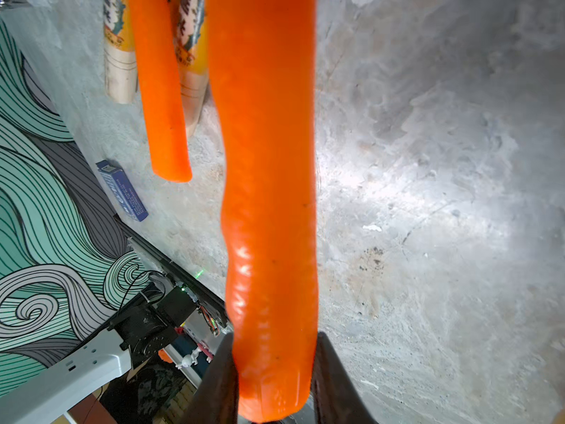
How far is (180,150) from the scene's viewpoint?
0.15 metres

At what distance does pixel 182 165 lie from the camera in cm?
15.8

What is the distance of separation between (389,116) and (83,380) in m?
0.49

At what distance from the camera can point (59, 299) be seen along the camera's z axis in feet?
1.95

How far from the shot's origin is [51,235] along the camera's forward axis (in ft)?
1.75

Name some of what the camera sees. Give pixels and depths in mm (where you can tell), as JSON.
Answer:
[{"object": "blue card box", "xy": [124, 191], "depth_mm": 389}, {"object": "orange-handled small sickle", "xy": [268, 183]}]

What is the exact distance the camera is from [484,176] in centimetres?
10.4

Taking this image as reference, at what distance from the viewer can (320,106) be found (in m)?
0.13

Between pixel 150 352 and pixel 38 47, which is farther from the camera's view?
pixel 150 352

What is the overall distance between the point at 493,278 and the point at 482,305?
20 millimetres

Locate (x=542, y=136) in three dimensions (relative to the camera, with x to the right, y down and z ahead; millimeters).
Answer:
(92, -25, 88)

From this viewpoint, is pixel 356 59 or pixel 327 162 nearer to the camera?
pixel 356 59

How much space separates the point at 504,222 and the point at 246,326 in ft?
0.39

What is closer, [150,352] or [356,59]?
[356,59]

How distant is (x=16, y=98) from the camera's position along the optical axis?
1.367 feet

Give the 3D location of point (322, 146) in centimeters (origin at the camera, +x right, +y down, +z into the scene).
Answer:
(2.4, -3.6, 14.2)

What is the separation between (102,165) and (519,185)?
507 mm

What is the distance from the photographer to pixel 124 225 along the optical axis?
0.60m
